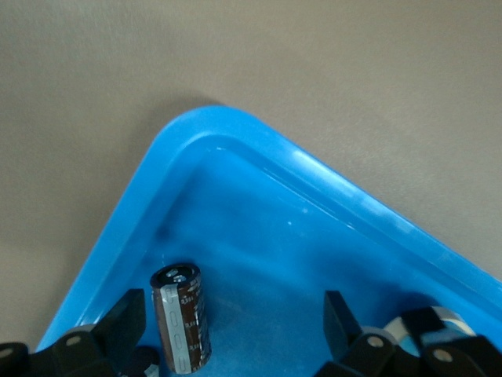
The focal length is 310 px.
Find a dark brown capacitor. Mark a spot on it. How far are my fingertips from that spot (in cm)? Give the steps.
Where the fingertips would meet: at (234, 306), depth ≈ 16.4 cm
Dark brown capacitor: at (182, 325), depth ≈ 17.3 cm
Forward = object depth − fingertip depth = 17.3 − 16.4 = 0.9 cm
Right of the fingertips ≈ -3.0 cm
Down from the fingertips ≈ 1.4 cm
Distance = √(forward² + right² + down²) = √(0.9² + (-3.0)² + 1.4²) = 3.4 cm
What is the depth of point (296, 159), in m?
0.15
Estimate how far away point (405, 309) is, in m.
0.22
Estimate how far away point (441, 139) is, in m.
0.19
